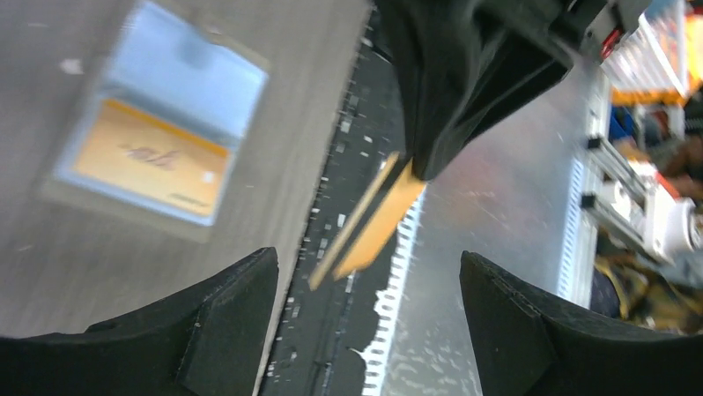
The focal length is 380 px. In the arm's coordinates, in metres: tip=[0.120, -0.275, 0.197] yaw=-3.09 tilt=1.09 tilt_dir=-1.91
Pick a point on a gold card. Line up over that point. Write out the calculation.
Gold card: at (141, 155)
Spot straight below the gripper: (226, 248)
Offset right in the picture ≈ -0.063 m
Offset up in the picture ≈ 0.062 m
Picture right, in the arm's axes = (cos(yaw), sin(yaw)) = (cos(-3.09), sin(-3.09)) = (-0.999, -0.052)
Picture up, in the arm's axes = (-sin(yaw), cos(yaw)) = (0.052, -0.999)
Move = offset right × picture right + offset up × picture up = -0.063 × (-0.999, -0.052) + 0.062 × (0.052, -0.999) = (0.066, -0.059) m
Goal = tip + move = (0.120, -0.275) + (0.066, -0.059) = (0.186, -0.334) m
Length of the move = √(0.066² + (-0.059)²) = 0.089 m
Lined up before the move (within 0.02 m)? 0.089 ≥ 0.02, so no
